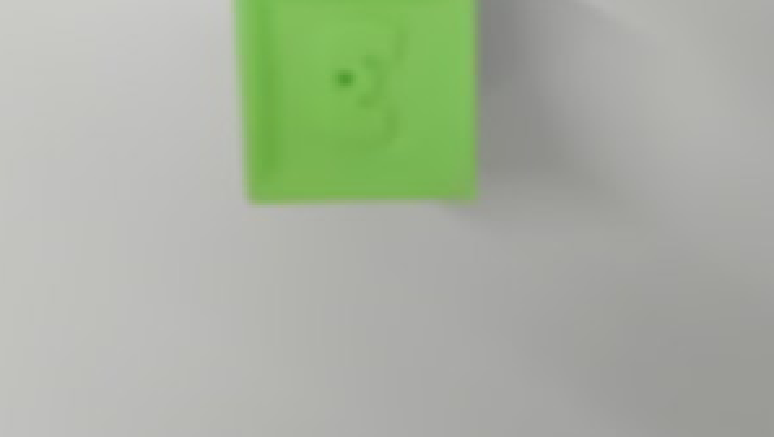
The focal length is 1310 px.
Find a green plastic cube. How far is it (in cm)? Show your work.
Pixel: (357, 32)
Edge pixels: (243, 74), (477, 70)
Size in the image = sqrt((477 - 243)**2 + (74 - 70)**2) = 234 px
Real size ~ 5.4 cm
Depth = focal length * real size / size in the image = 1310 * 5.4 / 234 = 30.2 cm
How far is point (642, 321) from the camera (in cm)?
42.8
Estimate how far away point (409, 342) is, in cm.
43.0
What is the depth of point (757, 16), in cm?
40.0
